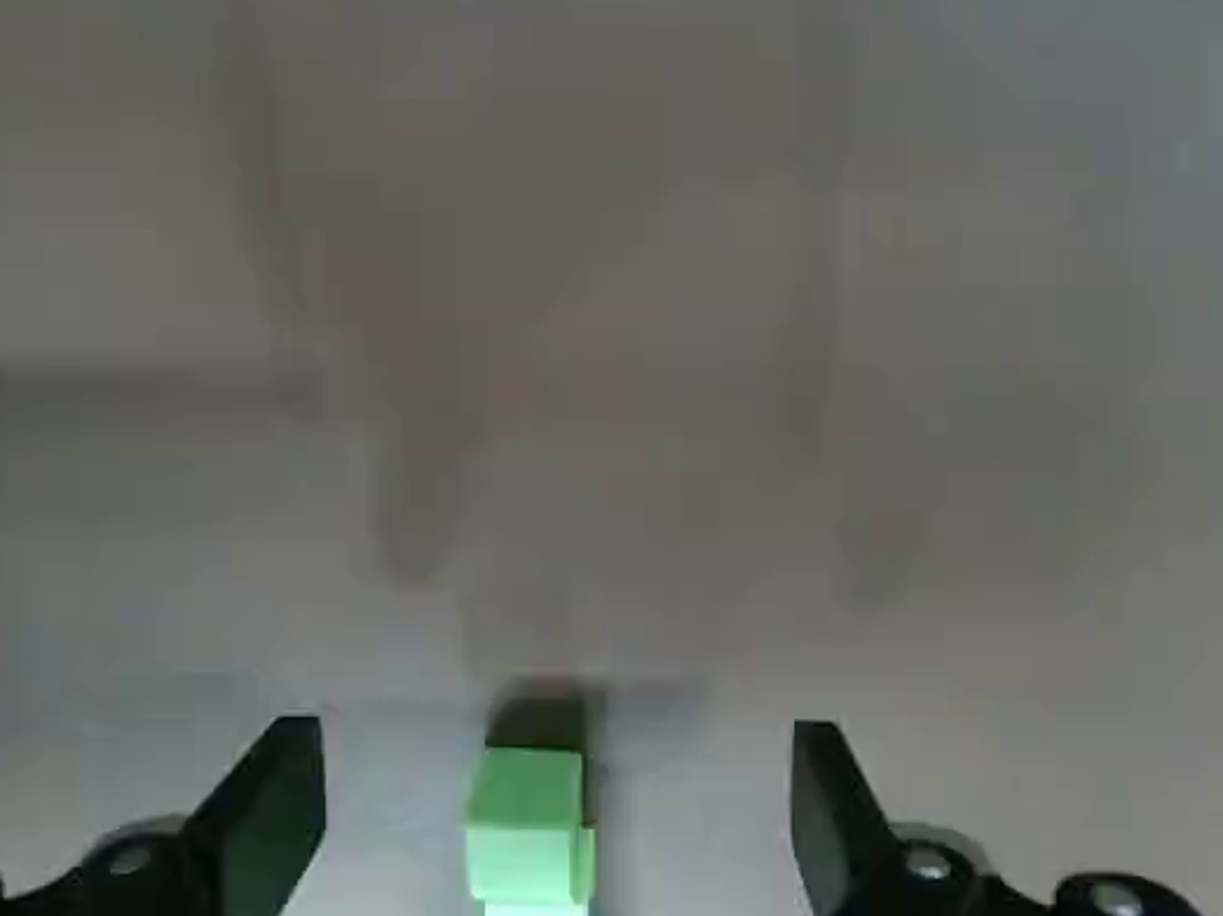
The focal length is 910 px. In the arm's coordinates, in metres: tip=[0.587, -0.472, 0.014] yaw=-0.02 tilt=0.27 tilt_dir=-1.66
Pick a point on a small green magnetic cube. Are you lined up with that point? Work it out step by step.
Small green magnetic cube: at (525, 858)
Going straight down, the gripper lands at: (570, 683)
Offset right in the picture ≈ -0.007 m
Offset up in the picture ≈ -0.022 m
Picture right, in the arm's axes = (cos(yaw), sin(yaw)) = (cos(-0.02), sin(-0.02)) = (1.000, -0.020)
Picture up, in the arm's axes = (-sin(yaw), cos(yaw)) = (0.020, 1.000)
Move = offset right · picture right + offset up · picture up = -0.007 · (1.000, -0.020) + (-0.022) · (0.020, 1.000) = (-0.007, -0.022) m
Target = tip + move = (0.587, -0.472) + (-0.007, -0.022) = (0.580, -0.494) m
Length of the move = √((-0.007)² + (-0.022)²) = 0.023 m
Lined up (within 0.02 m)? 0.023 ≥ 0.02, so no
